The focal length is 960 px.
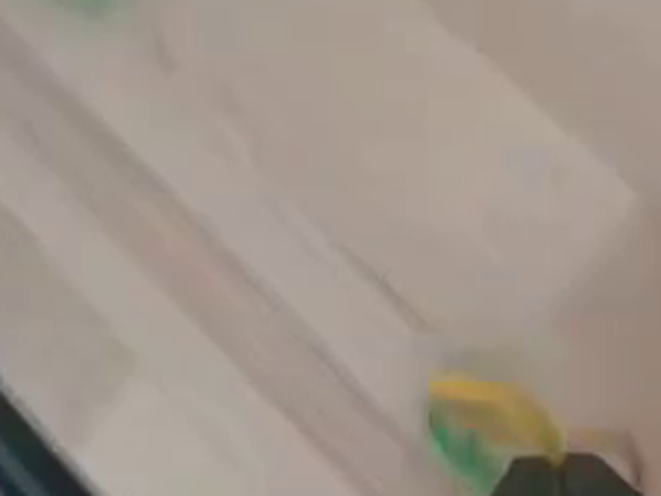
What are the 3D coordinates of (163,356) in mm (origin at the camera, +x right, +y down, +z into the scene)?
(-51, 35, 310)

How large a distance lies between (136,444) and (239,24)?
5.30 inches

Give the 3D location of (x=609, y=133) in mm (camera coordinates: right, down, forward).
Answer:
(74, -30, 250)

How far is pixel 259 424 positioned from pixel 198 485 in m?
0.03

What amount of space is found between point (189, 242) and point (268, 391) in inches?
2.09

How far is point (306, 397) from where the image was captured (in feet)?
0.94

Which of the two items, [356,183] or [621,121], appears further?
[356,183]

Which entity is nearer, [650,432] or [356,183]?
[650,432]

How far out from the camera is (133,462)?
31.4 cm

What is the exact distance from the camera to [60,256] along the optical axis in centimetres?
32.9

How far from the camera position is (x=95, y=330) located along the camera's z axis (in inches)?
12.67

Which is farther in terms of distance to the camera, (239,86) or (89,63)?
(89,63)

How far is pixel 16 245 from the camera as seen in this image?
1.108 ft

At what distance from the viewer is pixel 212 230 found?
30.3cm

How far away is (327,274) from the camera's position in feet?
0.94

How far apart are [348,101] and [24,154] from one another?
11.8 cm

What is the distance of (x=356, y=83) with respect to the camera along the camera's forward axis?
0.28m
